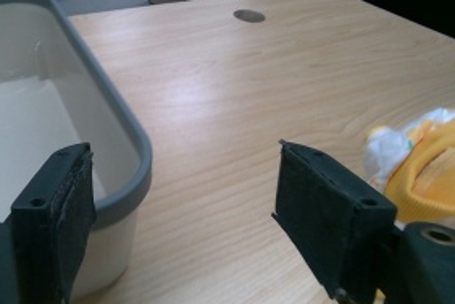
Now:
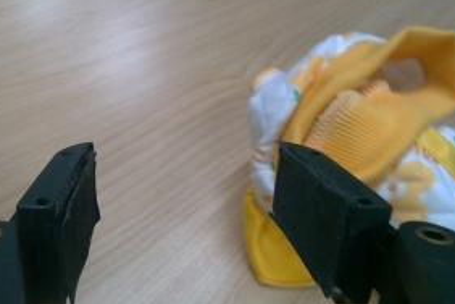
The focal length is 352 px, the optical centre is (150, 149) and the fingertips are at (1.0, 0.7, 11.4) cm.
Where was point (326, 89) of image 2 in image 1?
[437, 144]
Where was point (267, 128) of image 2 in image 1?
[382, 166]
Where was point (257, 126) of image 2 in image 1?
[373, 165]
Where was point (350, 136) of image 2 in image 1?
out of view
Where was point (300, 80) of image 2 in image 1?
[414, 135]
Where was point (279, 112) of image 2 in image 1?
[395, 156]
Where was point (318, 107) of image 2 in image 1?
[430, 156]
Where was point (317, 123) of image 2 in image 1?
[428, 167]
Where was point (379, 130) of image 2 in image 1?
out of view
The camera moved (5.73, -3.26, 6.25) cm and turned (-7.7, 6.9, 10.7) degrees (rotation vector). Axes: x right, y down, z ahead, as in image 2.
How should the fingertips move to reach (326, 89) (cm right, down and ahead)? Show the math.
In image 1: (437, 144)
Lens distortion: small
Without the rotation = (437, 144) rotated by (7.7, -6.9, -10.7) degrees = (368, 53)
Shift in x = 368 − 326 = 42 px
Pixels from centre = 368 − 150 = 218 px
Depth = (focal length × move right − pixels from centre × move ahead) / shift = (352 × 5.73 − 218 × 6.25) / 42 = (2016.96 − 1362.5) / 42 = 654.46 / 42 = 15.6 cm
Right of the camera = (x − centre x) × depth / focal length = (326 − 150) × 15.6 / 352 = 7.8 cm
Down from the camera = (y − centre y) × depth / focal length = (89 − 149) × 15.6 / 352 = -2.7 cm
From the fingertips = (right, down, depth) − fingertips = (7.8, -2.7, 15.6) − (1.0, 0.7, 11.4) = (6.8, -3.4, 4.2) cm
If I closed now, would that point be between the fingertips? no
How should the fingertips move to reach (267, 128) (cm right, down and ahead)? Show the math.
In image 1: (382, 166)
Lens distortion: small
Without the rotation = (382, 166) rotated by (7.7, -6.9, -10.7) degrees = (322, 82)
Shift in x = 322 − 267 = 55 px
Pixels from centre = 322 − 150 = 172 px
Depth = (focal length × move right − pixels from centre × move ahead) / shift = (352 × 5.73 − 172 × 6.25) / 55 = (2016.96 − 1075) / 55 = 941.96 / 55 = 17.1 cm
Right of the camera = (x − centre x) × depth / focal length = (267 − 150) × 17.1 / 352 = 5.7 cm
Down from the camera = (y − centre y) × depth / focal length = (128 − 149) × 17.1 / 352 = -1.0 cm
From the fingertips = (right, down, depth) − fingertips = (5.7, -1.0, 17.1) − (1.0, 0.7, 11.4) = (4.7, -1.7, 5.7) cm
If I closed now, would that point be between the fingertips? no
